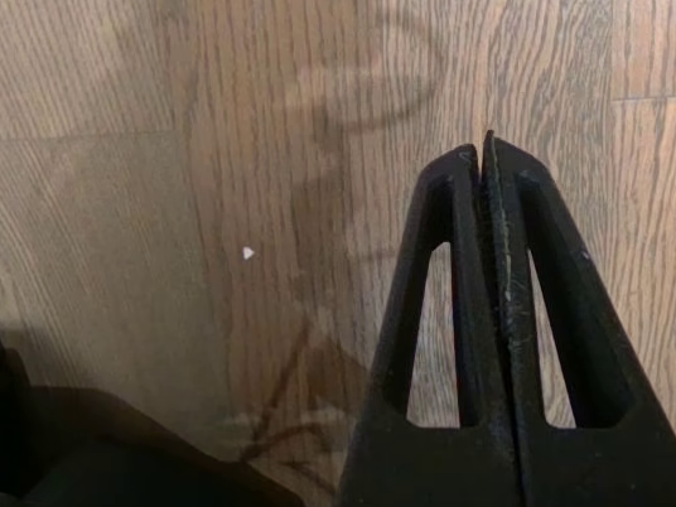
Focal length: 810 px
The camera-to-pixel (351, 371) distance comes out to 54.9 centimetres.
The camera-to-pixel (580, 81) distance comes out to 44.2 centimetres.
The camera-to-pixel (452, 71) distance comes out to 44.9 centimetres.
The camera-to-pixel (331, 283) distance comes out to 52.0 centimetres.
